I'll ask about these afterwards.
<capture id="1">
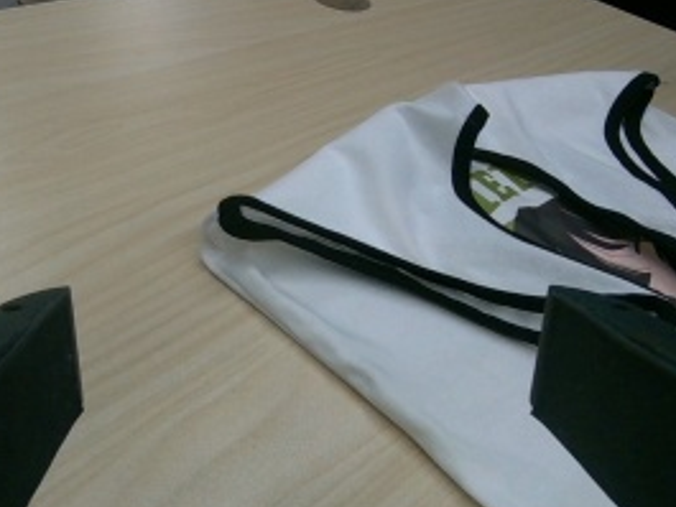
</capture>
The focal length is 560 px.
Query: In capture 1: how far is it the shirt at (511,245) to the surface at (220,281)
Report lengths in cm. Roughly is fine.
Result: 14
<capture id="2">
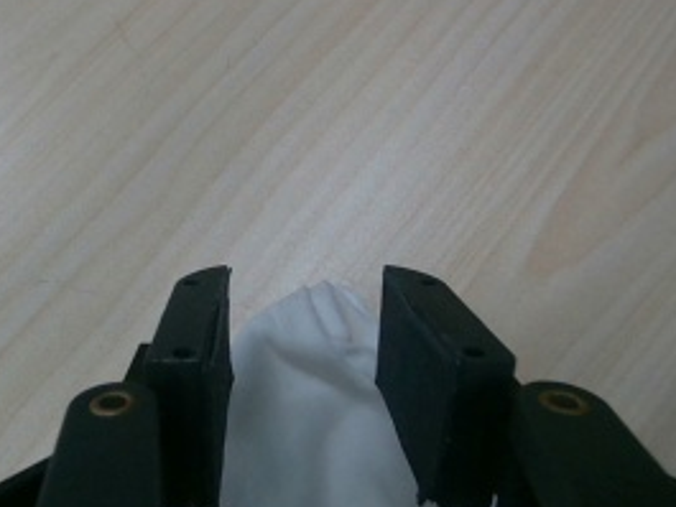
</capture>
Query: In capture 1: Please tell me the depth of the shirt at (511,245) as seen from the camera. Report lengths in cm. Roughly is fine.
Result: 27
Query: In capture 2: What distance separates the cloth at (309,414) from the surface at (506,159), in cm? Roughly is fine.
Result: 10
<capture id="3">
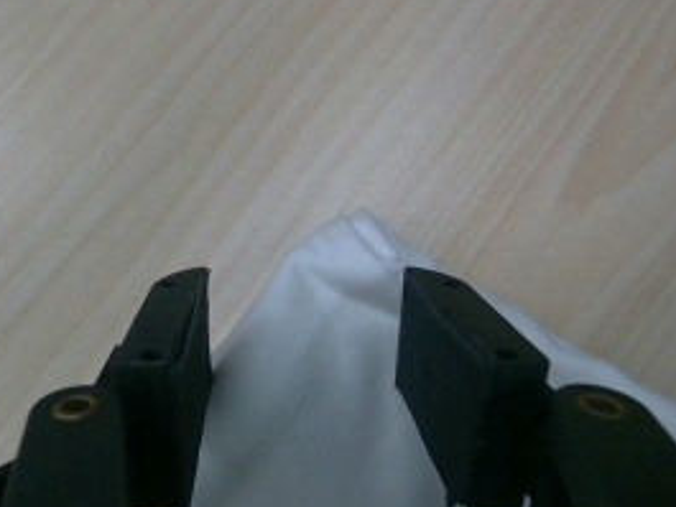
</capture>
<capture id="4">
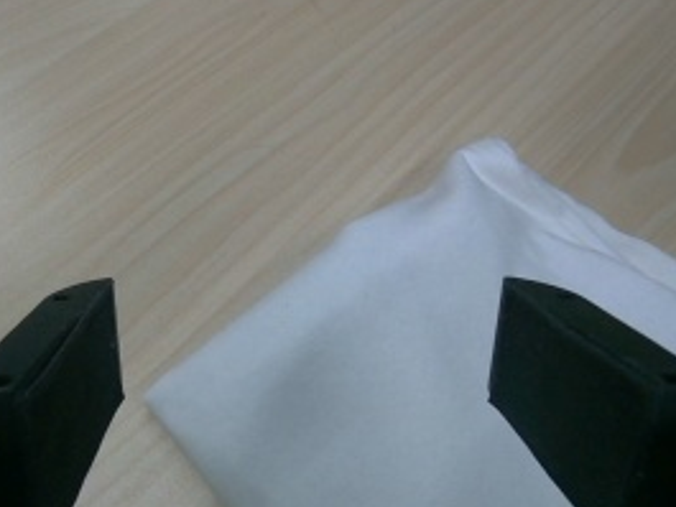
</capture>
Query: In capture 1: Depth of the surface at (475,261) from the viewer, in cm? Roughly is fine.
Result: 26
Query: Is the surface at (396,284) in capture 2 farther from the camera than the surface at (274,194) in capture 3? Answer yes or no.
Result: No.
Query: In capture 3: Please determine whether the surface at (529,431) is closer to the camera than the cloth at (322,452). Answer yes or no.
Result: Yes.
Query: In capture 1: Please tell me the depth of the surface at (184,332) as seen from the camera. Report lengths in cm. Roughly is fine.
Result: 20
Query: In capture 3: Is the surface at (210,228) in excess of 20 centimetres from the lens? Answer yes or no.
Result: No.
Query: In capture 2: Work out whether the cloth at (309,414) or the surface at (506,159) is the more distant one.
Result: surface at (506,159)
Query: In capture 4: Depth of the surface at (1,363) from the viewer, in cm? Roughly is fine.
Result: 7
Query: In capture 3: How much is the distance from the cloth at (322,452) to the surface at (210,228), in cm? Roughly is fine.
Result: 7
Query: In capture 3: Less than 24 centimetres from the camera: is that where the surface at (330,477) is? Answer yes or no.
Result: Yes.
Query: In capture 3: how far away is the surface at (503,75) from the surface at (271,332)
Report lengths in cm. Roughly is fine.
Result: 10
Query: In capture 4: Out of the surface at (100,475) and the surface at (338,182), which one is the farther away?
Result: surface at (338,182)
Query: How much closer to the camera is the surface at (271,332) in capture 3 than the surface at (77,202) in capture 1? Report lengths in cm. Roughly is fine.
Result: 10
